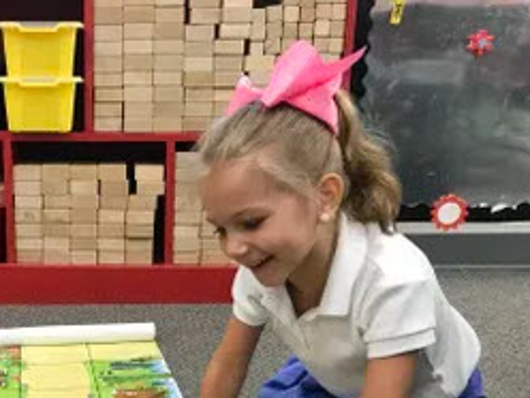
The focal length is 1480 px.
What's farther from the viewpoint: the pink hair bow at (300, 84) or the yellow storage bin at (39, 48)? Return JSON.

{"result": "yellow storage bin"}

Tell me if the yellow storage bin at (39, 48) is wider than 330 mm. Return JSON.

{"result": false}

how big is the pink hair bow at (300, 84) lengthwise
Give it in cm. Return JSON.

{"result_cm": 19.5}

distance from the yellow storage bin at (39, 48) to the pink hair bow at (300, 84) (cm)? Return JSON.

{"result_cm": 141.3}

